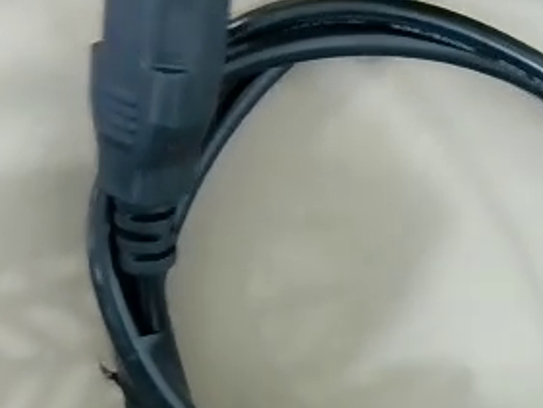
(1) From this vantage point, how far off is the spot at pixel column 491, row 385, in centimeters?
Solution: 16.2
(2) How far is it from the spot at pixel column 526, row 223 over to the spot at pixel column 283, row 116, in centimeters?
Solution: 6.2
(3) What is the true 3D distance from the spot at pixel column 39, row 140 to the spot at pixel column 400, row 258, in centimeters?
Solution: 8.4
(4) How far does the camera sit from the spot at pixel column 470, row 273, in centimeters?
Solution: 15.7
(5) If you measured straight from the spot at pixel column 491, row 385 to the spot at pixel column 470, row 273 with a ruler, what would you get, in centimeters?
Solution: 3.0
